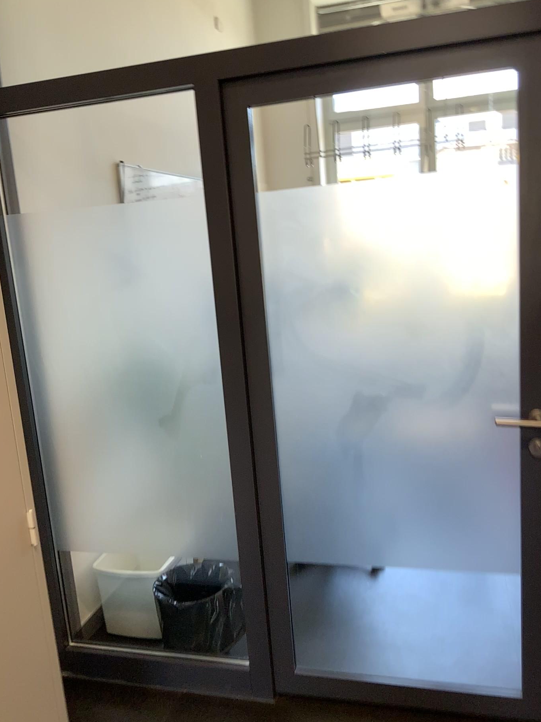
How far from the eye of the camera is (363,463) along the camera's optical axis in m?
2.06

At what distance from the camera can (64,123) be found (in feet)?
8.61

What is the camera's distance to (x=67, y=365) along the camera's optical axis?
227 centimetres

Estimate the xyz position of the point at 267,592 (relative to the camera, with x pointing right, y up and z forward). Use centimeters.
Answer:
(-1, -80, 223)

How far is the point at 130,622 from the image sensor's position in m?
2.60

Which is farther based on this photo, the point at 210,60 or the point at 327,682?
the point at 327,682

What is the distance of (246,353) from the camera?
2.04 metres

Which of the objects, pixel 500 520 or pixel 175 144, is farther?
pixel 175 144

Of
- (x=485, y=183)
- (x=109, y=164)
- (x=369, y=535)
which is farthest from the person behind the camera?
(x=109, y=164)

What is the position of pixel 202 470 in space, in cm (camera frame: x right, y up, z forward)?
(-24, -38, 220)

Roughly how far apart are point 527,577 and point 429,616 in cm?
78

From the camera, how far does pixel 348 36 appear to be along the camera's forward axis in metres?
1.77

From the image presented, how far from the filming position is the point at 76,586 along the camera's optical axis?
267 cm

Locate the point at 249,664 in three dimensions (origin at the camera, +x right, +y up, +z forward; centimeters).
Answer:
(-7, -108, 229)

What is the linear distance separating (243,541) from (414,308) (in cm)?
97

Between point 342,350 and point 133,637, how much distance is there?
4.74 ft

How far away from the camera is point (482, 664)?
7.57 feet

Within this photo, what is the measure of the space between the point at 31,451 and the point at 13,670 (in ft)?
1.62

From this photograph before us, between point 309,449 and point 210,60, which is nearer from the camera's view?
point 210,60

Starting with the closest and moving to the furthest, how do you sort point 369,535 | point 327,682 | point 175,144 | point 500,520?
point 500,520, point 369,535, point 327,682, point 175,144

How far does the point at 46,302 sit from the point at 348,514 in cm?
127

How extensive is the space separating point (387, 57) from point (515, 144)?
1.40 feet

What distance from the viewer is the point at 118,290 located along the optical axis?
213 cm
